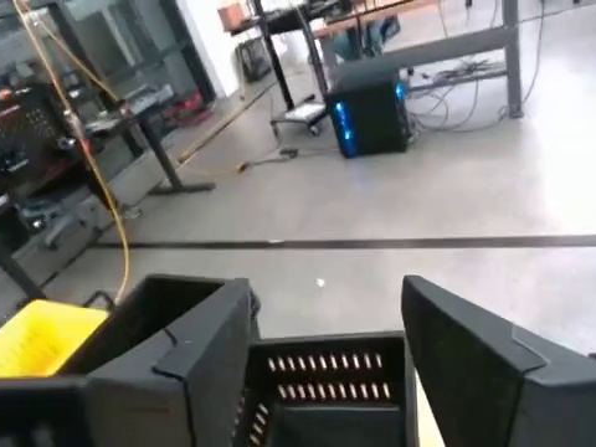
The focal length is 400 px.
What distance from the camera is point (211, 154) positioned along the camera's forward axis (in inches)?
161.13

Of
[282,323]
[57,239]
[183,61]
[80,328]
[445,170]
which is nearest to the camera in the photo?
[80,328]

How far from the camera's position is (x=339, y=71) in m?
3.00

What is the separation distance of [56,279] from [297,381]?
3130 mm

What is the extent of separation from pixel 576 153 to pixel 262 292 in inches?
71.79

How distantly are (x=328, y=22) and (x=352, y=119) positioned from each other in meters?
0.76

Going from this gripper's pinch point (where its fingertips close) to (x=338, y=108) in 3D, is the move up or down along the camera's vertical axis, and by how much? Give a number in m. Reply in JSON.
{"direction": "up", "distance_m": 0.831}

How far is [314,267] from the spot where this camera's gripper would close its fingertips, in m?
1.98

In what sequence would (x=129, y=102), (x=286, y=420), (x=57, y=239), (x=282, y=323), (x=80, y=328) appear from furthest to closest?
(x=57, y=239) > (x=129, y=102) > (x=282, y=323) > (x=80, y=328) > (x=286, y=420)

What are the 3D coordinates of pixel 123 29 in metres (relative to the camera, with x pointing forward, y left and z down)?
(4.510, 1.971, -2.194)

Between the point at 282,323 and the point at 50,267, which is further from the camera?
the point at 50,267

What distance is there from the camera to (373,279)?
186.3cm

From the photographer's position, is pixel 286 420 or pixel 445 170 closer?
pixel 286 420

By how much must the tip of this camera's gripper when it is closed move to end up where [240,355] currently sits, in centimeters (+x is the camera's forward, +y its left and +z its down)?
(-1.9, 2.2, 1.1)

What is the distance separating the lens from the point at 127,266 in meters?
2.70

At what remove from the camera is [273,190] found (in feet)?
9.75

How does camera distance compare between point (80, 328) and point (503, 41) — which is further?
point (503, 41)

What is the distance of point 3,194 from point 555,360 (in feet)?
8.76

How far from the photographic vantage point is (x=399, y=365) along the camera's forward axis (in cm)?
24.7

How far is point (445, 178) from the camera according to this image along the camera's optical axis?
2376mm

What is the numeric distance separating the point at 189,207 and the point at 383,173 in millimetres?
1529

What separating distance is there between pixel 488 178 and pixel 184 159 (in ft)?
9.87

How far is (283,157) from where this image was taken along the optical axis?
343.2 centimetres

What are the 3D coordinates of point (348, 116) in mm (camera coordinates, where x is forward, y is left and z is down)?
(2879, -356, -763)

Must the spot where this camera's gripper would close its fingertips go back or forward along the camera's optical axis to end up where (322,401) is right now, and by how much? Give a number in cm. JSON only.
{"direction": "forward", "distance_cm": 15.7}

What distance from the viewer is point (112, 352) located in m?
0.30

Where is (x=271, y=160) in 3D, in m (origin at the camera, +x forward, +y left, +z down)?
(3.443, 0.228, -0.533)
